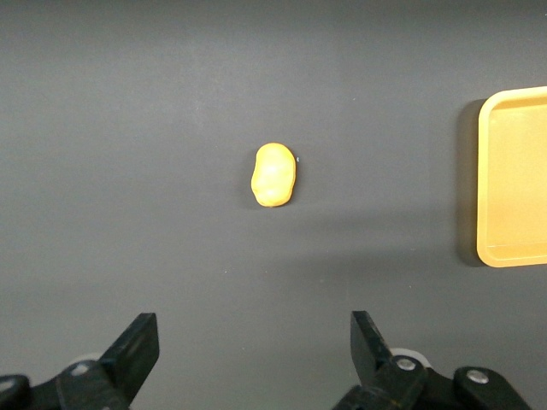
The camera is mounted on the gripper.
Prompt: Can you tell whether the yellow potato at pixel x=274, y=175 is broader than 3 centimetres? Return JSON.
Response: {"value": true}

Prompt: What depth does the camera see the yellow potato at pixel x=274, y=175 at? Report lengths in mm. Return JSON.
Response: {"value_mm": 462}

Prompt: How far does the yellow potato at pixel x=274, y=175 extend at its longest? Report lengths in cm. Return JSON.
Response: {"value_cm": 9.0}

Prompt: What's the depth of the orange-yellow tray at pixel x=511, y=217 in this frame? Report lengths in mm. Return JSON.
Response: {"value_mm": 517}

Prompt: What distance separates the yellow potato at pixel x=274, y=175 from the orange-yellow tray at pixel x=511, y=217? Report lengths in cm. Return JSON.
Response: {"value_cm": 38.1}

